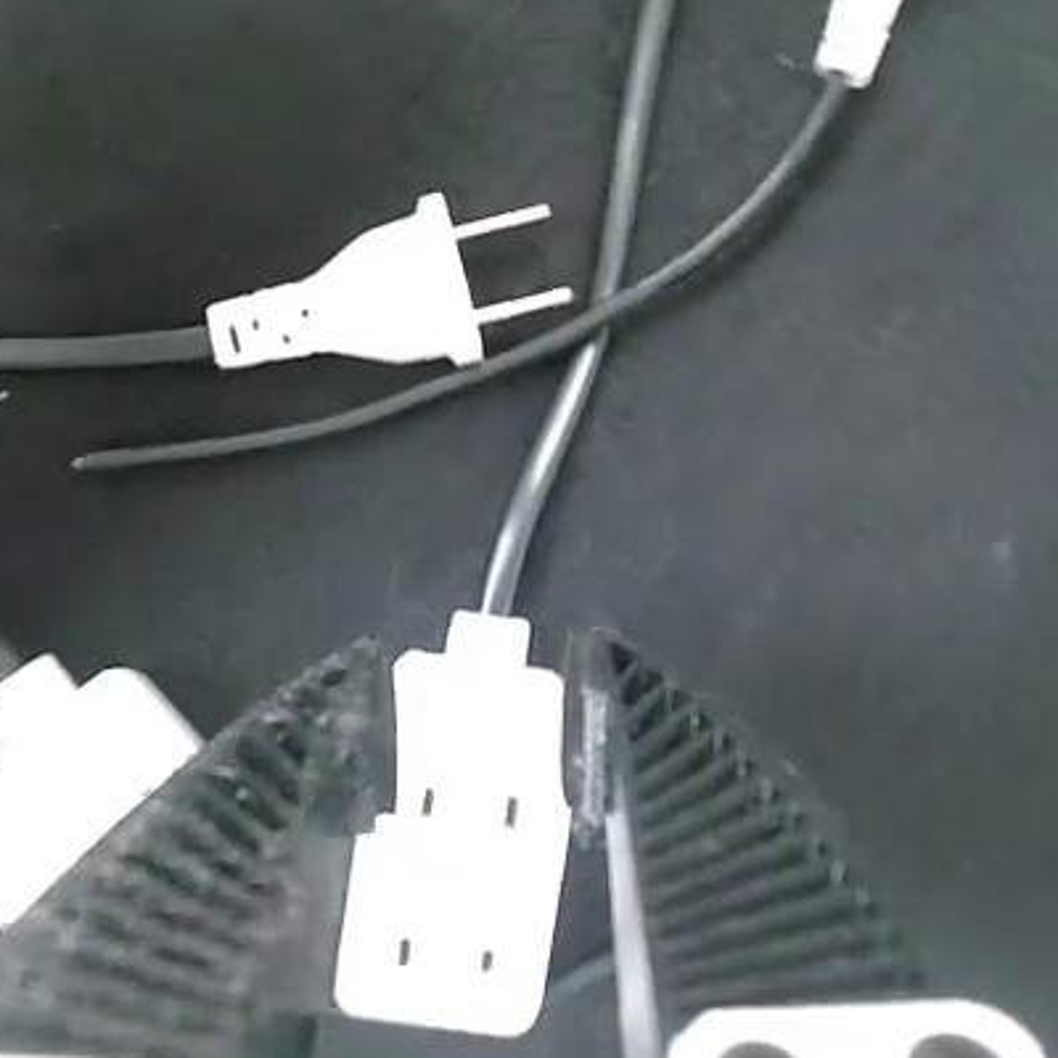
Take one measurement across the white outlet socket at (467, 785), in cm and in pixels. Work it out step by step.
Actual size ~ 6.0 cm
Edges: (433, 1026), (493, 605)
Size in the image = sqrt((493 - 433)**2 + (1026 - 605)**2) = 425 px
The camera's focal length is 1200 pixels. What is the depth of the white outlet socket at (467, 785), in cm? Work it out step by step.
Depth = focal length * actual size / size in the image = 1200 * 6.0 / 425 = 16.9 cm
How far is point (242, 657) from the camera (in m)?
0.184
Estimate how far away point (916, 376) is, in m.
0.194
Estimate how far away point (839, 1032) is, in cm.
7.9
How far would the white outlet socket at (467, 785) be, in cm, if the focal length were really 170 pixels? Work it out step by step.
Depth = focal length * actual size / size in the image = 170 * 6.0 / 425 = 2.4 cm
